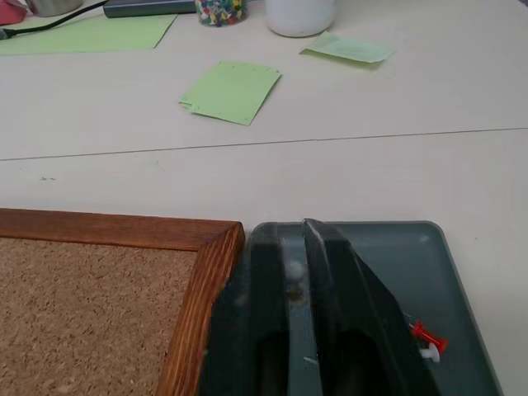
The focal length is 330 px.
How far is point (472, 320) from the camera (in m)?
0.137
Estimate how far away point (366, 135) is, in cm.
23.9
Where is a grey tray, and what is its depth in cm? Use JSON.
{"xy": [407, 255], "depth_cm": 16.3}
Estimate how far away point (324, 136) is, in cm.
24.1
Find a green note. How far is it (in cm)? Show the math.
Pixel: (328, 44)
Edge pixels: (312, 42), (391, 53)
Apparent size = √((391 − 312)² + (53 − 42)²) = 80 px
Physical size ≈ 7.9 cm
Depth = focal length × physical size / apparent size = 330 × 7.9 / 80 = 32.6 cm
